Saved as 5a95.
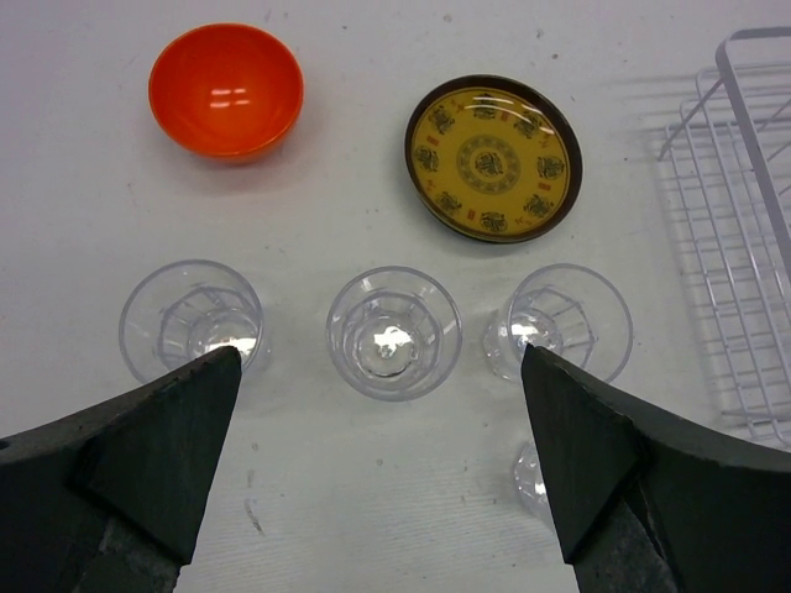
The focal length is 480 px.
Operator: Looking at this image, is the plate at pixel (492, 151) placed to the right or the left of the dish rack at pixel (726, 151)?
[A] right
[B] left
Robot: B
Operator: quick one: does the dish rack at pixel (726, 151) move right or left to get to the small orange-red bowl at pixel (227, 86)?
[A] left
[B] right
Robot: A
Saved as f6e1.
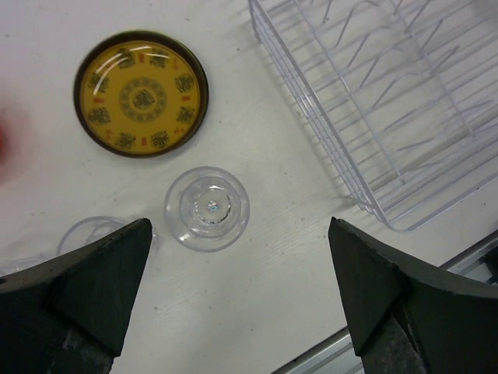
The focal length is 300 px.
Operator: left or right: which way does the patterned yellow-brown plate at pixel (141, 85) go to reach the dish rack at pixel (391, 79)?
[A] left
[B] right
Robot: B
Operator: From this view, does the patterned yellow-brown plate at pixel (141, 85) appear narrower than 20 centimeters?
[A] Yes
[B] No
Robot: A
